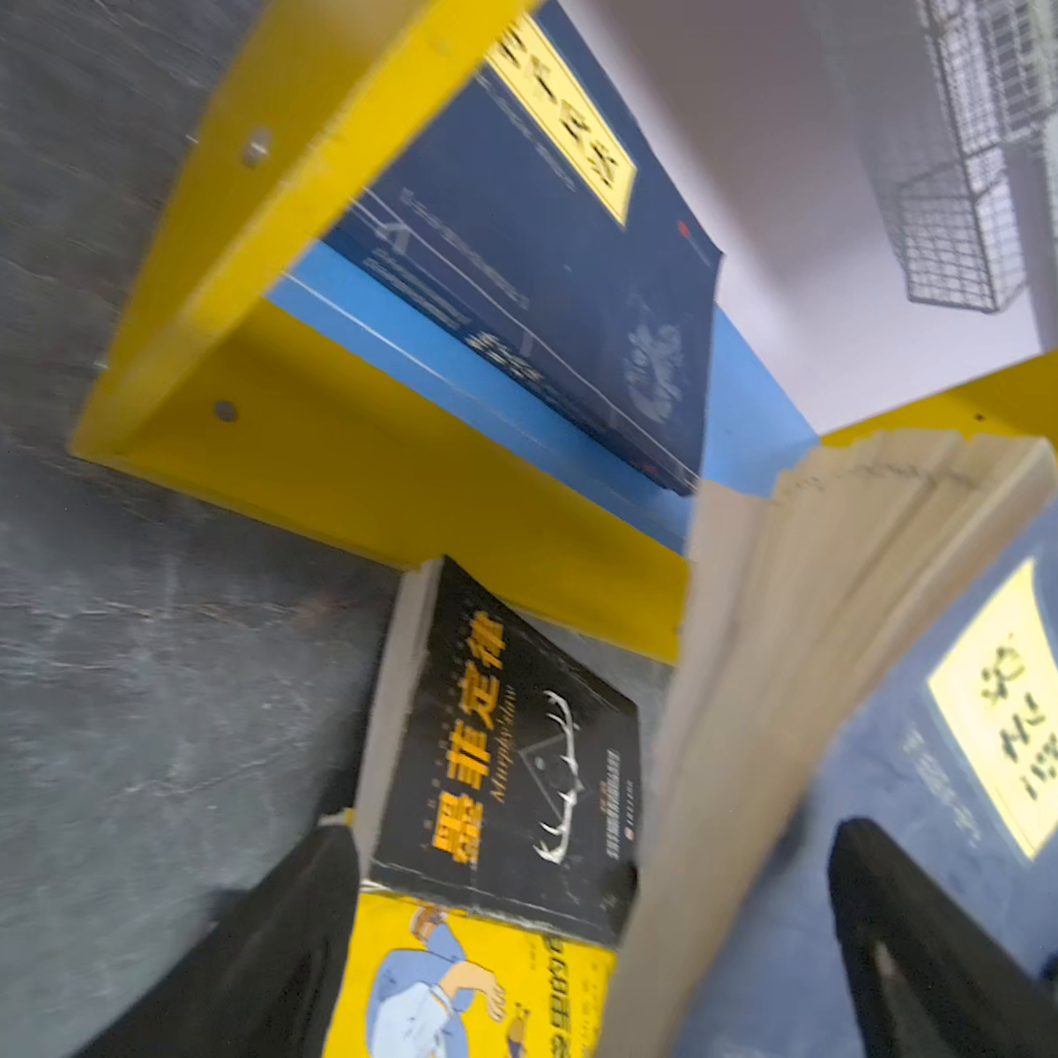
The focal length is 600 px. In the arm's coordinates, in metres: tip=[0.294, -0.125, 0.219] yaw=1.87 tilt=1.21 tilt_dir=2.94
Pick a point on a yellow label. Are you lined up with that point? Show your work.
Yellow label: pixel (998, 689)
Where the gripper would land if lowered straight down: (107, 871)
Gap right in the picture ≈ 0.064 m
Gap up in the picture ≈ 0.029 m
Picture right, in the arm's axes = (cos(yaw), sin(yaw)) = (cos(1.87), sin(1.87)) = (-0.295, 0.956)
Picture up, in the arm's axes = (-sin(yaw), cos(yaw)) = (-0.956, -0.295)
Move = gap right × picture right + gap up × picture up = 0.064 × (-0.295, 0.956) + 0.029 × (-0.956, -0.295) = (-0.047, 0.053) m
Target = tip + move = (0.294, -0.125) + (-0.047, 0.053) = (0.247, -0.072) m
Length of the move = √((-0.047)² + 0.053²) = 0.071 m
Lined up (within 0.02 m)? 0.071 ≥ 0.02, so no
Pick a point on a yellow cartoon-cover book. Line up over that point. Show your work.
Yellow cartoon-cover book: pixel (458, 986)
Where the gripper would land if lowered straight down: (107, 871)
Gap right in the picture ≈ 0.136 m
Gap up in the picture ≈ -0.043 m
Picture right, in the arm's axes = (cos(yaw), sin(yaw)) = (cos(1.87), sin(1.87)) = (-0.295, 0.956)
Picture up, in the arm's axes = (-sin(yaw), cos(yaw)) = (-0.956, -0.295)
Move = gap right × picture right + gap up × picture up = 0.136 × (-0.295, 0.956) + (-0.043) × (-0.956, -0.295) = (0.001, 0.143) m
Target = tip + move = (0.294, -0.125) + (0.001, 0.143) = (0.295, 0.018) m
Length of the move = √(0.001² + 0.143²) = 0.143 m
Lined up to begin with (within 0.02 m)? 0.143 ≥ 0.02, so no
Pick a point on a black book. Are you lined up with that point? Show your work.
Black book: pixel (498, 802)
Where the gripper would land if lowered straight down: (107, 871)
Gap right in the picture ≈ 0.147 m
Gap up in the picture ≈ 0.027 m
Picture right, in the arm's axes = (cos(yaw), sin(yaw)) = (cos(1.87), sin(1.87)) = (-0.295, 0.956)
Picture up, in the arm's axes = (-sin(yaw), cos(yaw)) = (-0.956, -0.295)
Move = gap right × picture right + gap up × picture up = 0.147 × (-0.295, 0.956) + 0.027 × (-0.956, -0.295) = (-0.069, 0.133) m
Target = tip + move = (0.294, -0.125) + (-0.069, 0.133) = (0.225, 0.008) m
Length of the move = √((-0.069)² + 0.133²) = 0.150 m
Lined up (within 0.02 m)? 0.150 ≥ 0.02, so no
